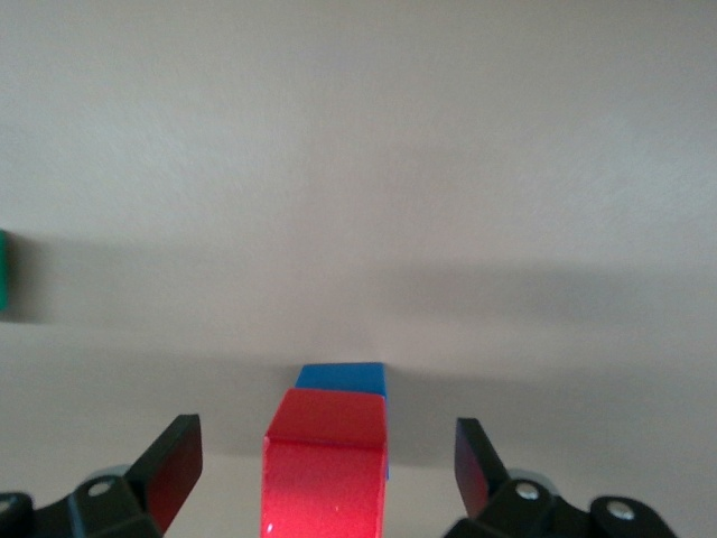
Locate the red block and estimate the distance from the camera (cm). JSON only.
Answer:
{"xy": [325, 476], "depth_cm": 17.7}

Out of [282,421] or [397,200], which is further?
[397,200]

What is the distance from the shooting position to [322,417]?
0.20 meters

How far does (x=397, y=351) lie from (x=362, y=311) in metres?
0.03

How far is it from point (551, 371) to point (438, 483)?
0.10 metres

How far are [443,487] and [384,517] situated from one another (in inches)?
1.68

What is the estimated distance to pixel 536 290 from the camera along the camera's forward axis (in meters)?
0.26

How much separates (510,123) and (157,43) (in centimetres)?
20.7

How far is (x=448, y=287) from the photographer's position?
258 millimetres

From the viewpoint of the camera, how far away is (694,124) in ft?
0.80

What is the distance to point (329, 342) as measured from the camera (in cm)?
26.4

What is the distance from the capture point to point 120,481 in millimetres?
109

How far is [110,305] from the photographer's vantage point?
26.4 centimetres

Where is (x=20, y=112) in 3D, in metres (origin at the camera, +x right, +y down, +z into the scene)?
(-0.199, -0.093, 0.252)

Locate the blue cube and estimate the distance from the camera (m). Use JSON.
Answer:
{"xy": [342, 378], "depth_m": 0.247}

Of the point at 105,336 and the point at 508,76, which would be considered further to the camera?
the point at 105,336

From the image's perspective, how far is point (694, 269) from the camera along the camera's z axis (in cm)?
25.4

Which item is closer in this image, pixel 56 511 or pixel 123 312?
pixel 56 511

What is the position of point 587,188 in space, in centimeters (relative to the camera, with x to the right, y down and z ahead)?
(13.1, -4.8, 25.0)
